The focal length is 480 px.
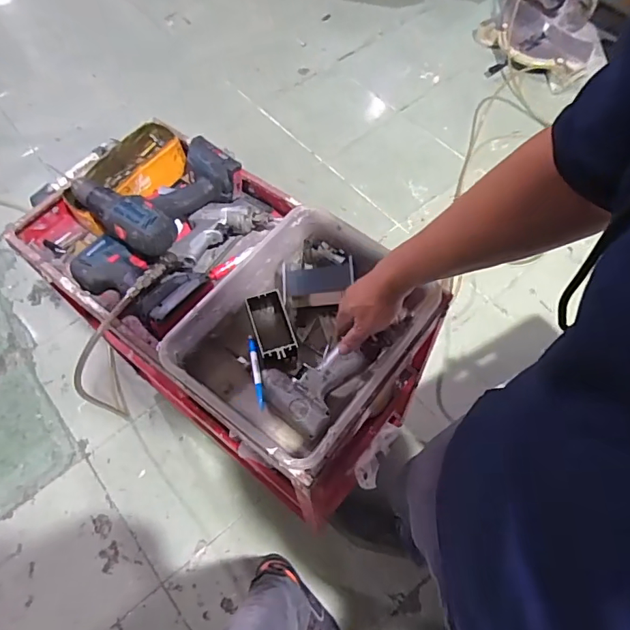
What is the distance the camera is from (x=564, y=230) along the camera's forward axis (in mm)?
433

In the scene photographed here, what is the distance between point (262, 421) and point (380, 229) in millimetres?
1154

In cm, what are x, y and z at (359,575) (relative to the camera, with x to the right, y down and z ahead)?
(11.0, 64.2, 119.0)

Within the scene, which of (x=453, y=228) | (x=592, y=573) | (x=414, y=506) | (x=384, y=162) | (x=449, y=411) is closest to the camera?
(x=592, y=573)

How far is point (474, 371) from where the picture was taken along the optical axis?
141.7cm

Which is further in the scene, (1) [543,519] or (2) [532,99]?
(2) [532,99]

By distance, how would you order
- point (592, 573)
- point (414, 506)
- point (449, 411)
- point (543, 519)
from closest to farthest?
1. point (592, 573)
2. point (543, 519)
3. point (414, 506)
4. point (449, 411)

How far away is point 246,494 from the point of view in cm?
127.9

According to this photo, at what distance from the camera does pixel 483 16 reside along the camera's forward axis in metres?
2.253

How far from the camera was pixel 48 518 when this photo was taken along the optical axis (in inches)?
50.02

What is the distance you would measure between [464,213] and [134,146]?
2.245 feet

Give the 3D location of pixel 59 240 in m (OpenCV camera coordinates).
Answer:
(-0.462, -0.135, 0.873)

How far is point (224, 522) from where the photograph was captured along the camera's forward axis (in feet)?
4.096

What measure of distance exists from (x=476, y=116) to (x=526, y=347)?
1021 mm

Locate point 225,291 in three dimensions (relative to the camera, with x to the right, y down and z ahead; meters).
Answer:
(-0.134, -0.035, 0.722)

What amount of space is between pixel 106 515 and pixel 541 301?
1367mm

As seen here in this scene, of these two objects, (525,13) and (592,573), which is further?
(525,13)

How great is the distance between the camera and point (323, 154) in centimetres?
186.6

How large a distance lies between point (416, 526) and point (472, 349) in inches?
36.40

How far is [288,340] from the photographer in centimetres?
76.5

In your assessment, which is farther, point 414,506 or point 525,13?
point 525,13

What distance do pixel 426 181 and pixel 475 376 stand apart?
776 mm

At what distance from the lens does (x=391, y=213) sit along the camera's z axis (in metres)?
1.712
